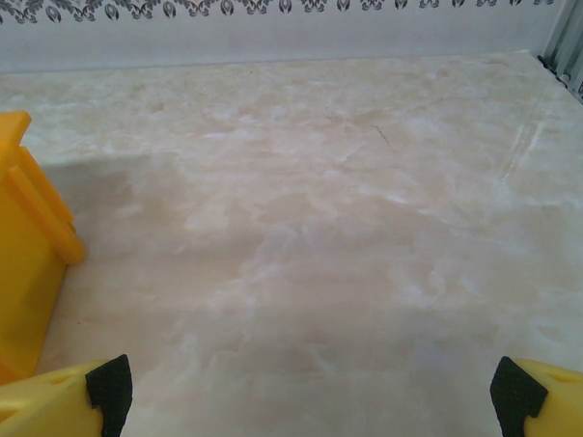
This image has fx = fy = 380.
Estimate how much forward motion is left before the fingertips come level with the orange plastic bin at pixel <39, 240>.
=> 9.9 cm
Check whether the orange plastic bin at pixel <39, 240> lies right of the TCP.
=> no
